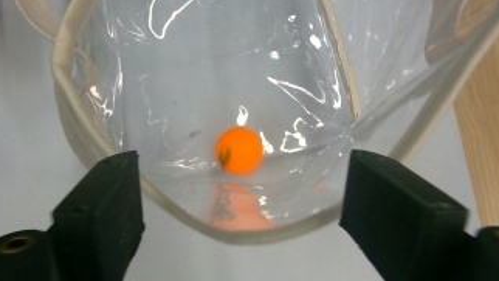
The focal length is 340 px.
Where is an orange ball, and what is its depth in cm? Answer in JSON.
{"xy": [239, 146], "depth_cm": 30.0}
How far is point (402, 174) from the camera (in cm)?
8.4
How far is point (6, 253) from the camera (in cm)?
6.6
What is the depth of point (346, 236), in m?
0.311
